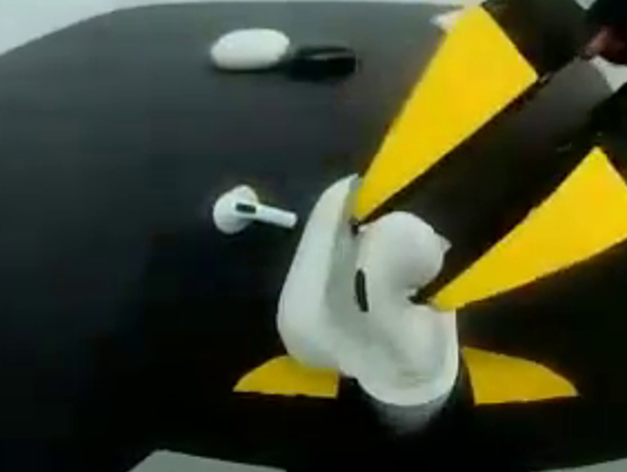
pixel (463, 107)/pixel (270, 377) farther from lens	Pixel (270, 377)
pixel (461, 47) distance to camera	7.9cm
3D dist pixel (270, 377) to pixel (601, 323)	9.9cm
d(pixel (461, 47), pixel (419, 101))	1.4cm
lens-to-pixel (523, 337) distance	12.8cm
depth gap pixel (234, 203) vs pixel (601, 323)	4.9cm
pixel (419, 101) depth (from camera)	8.0cm
